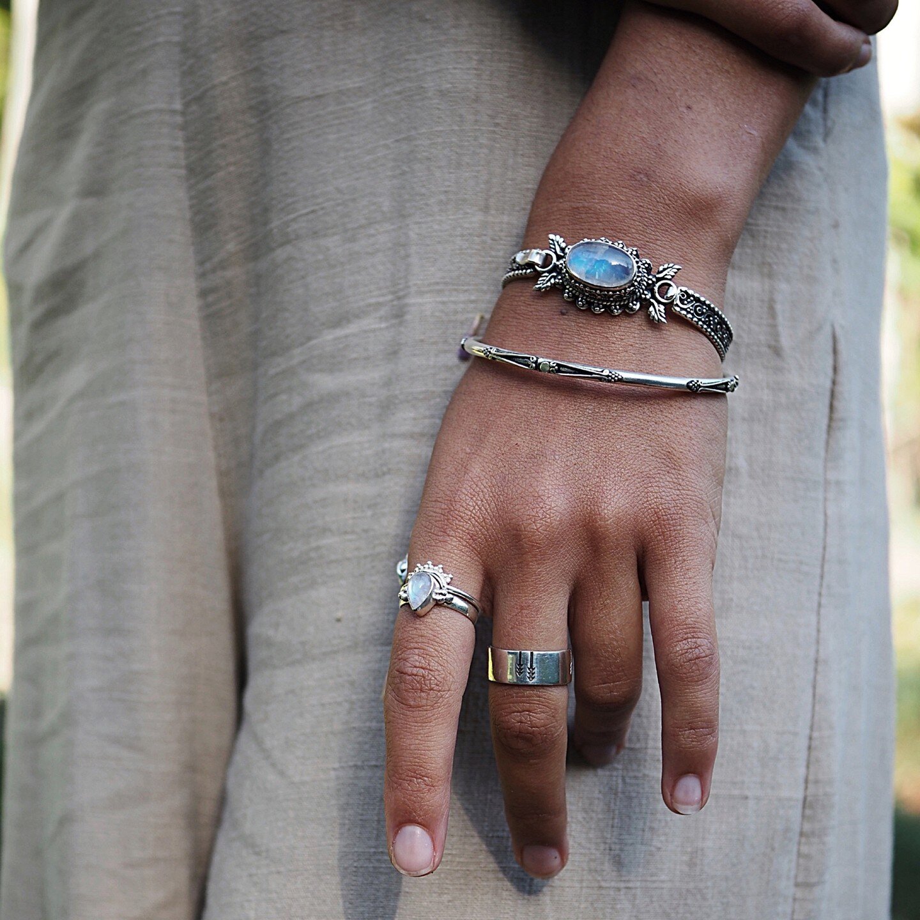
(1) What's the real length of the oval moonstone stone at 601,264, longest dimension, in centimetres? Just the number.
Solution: 1.7
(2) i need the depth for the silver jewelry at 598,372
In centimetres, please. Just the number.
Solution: 33.3
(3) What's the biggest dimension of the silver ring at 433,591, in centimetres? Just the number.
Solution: 2.2
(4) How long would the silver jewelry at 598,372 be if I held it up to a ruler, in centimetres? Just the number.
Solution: 6.6
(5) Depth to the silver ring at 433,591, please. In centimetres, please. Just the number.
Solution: 32.7
